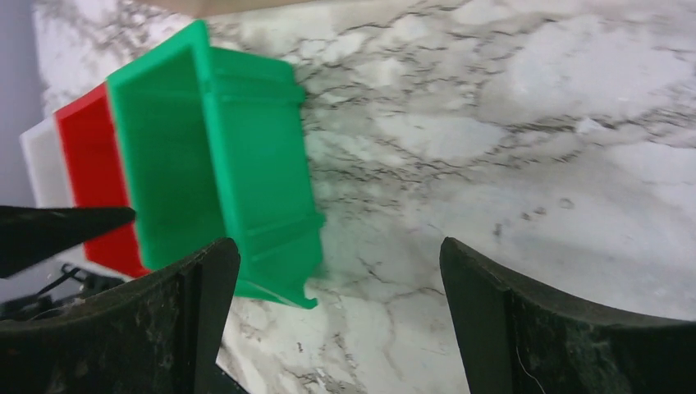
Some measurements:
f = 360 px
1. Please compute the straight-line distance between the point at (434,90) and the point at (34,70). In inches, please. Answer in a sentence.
The distance of the point at (434,90) from the point at (34,70) is about 27.2 inches.
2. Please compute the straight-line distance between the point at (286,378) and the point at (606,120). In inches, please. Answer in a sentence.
The distance of the point at (286,378) from the point at (606,120) is about 12.1 inches.
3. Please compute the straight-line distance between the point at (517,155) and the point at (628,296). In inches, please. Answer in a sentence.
The distance of the point at (517,155) from the point at (628,296) is about 3.2 inches.
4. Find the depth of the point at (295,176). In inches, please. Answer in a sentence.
In camera coordinates, the point at (295,176) has a depth of 9.7 inches.
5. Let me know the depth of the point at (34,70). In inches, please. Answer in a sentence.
In this image, the depth of the point at (34,70) is roughly 22.6 inches.
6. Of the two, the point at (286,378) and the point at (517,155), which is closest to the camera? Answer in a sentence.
Of the point at (286,378) and the point at (517,155), the one in front from the camera's view is the point at (517,155).
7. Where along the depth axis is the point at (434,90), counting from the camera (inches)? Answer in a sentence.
The point at (434,90) has a depth from the camera of 7.9 inches.
